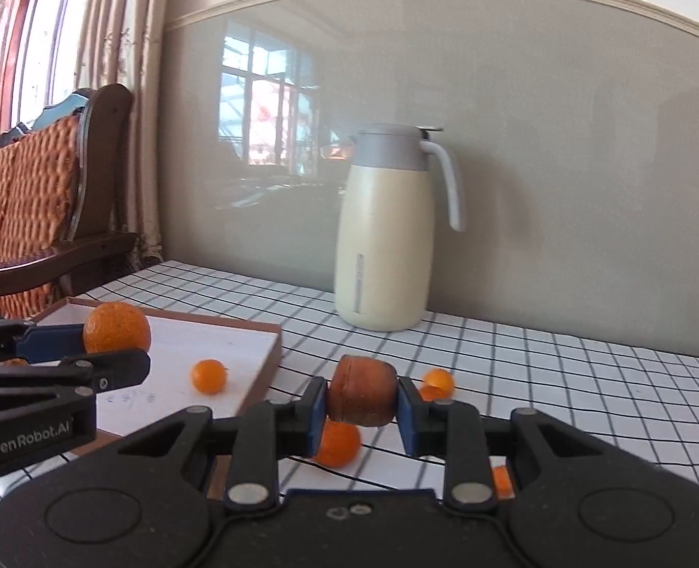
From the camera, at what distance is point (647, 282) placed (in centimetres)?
47.3

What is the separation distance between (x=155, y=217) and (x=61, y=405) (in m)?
0.801

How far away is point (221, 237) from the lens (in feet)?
2.480

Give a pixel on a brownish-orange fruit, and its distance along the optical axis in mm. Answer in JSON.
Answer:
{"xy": [360, 397], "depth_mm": 131}

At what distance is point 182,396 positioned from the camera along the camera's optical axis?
0.344 m

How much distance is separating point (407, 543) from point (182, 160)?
855mm

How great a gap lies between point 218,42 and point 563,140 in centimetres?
67.8

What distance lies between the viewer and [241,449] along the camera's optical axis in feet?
0.233

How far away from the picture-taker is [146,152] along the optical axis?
72.3 centimetres

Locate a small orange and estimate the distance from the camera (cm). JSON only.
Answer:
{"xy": [210, 375], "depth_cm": 34.5}

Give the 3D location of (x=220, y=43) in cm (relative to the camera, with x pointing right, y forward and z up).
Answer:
(-26.9, 63.9, 49.8)

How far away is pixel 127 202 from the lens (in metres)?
0.750

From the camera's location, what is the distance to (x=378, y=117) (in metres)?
0.576

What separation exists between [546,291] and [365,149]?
13.90 inches

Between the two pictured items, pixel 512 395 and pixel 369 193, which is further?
pixel 369 193

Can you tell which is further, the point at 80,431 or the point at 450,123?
the point at 450,123

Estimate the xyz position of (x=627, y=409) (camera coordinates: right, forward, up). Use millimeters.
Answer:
(319, 333, -143)

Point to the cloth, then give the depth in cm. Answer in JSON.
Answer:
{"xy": [625, 397], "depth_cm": 35.7}

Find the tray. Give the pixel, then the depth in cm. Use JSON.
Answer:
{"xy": [263, 329], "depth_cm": 41.9}

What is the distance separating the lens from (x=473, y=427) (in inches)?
3.15
